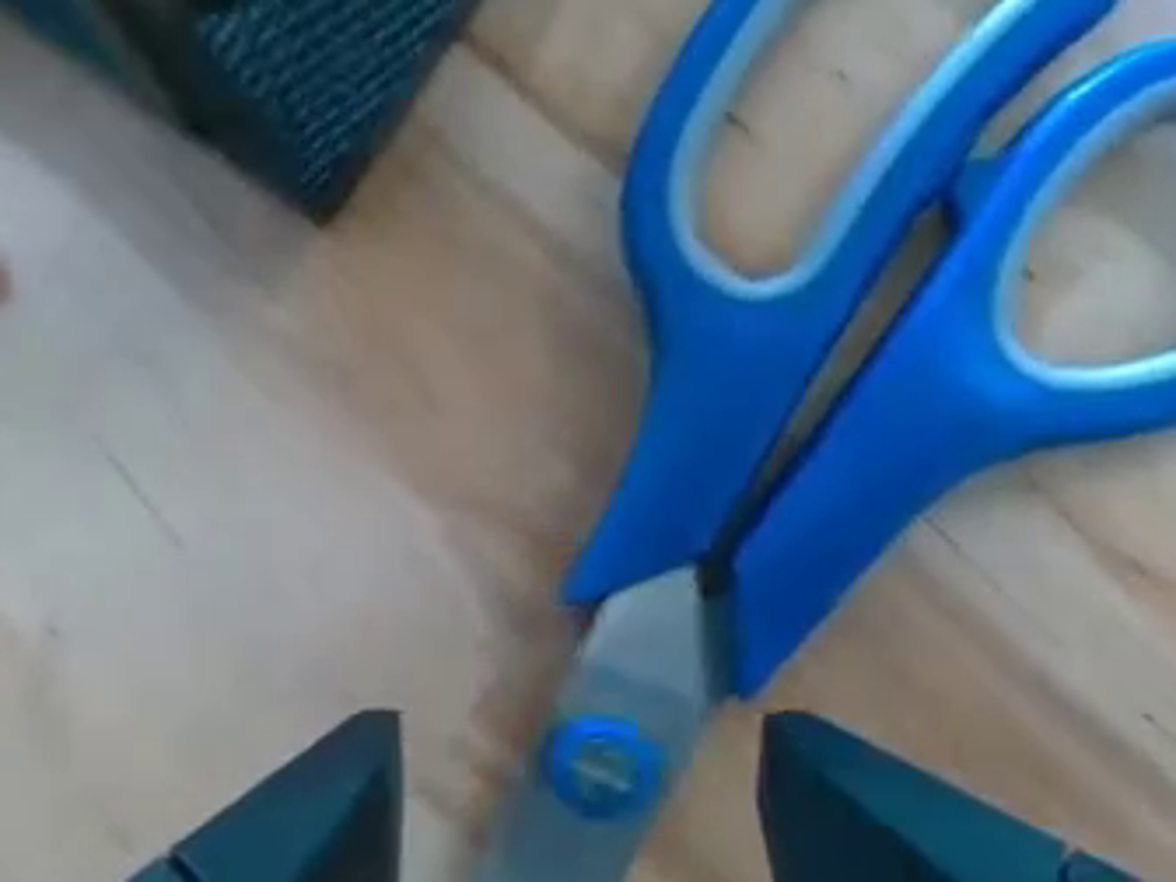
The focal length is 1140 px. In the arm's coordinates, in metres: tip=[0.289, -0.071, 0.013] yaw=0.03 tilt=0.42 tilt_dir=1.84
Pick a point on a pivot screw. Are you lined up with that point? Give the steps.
Pivot screw: pixel (596, 764)
Spot straight below the gripper: (602, 736)
Gap right in the image ≈ -0.001 m
Gap up in the image ≈ -0.004 m
Image right, in the arm's axes = (cos(yaw), sin(yaw)) = (cos(0.03), sin(0.03)) = (1.000, 0.030)
Image up, in the arm's axes = (-sin(yaw), cos(yaw)) = (-0.030, 1.000)
Move = gap right · image right + gap up · image up = -0.001 · (1.000, 0.030) + (-0.004) · (-0.030, 1.000) = (-0.001, -0.004) m
New position = tip + move = (0.289, -0.071) + (-0.001, -0.004) = (0.288, -0.075) m
Length of the move = √((-0.001)² + (-0.004)²) = 0.004 m
Lined up (within 0.02 m)? 0.004 < 0.02, so yes
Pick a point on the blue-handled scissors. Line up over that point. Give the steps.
Blue-handled scissors: pixel (953, 372)
Spot straight below the gripper: (602, 736)
Gap right in the image ≈ 0.037 m
Gap up in the image ≈ 0.039 m
Image right, in the arm's axes = (cos(yaw), sin(yaw)) = (cos(0.03), sin(0.03)) = (1.000, 0.030)
Image up, in the arm's axes = (-sin(yaw), cos(yaw)) = (-0.030, 1.000)
Move = gap right · image right + gap up · image up = 0.037 · (1.000, 0.030) + 0.039 · (-0.030, 1.000) = (0.036, 0.040) m
New position = tip + move = (0.289, -0.071) + (0.036, 0.040) = (0.325, -0.031) m
Length of the move = √(0.036² + 0.040²) = 0.054 m
Lined up to begin with (within 0.02 m)? 0.054 ≥ 0.02, so no
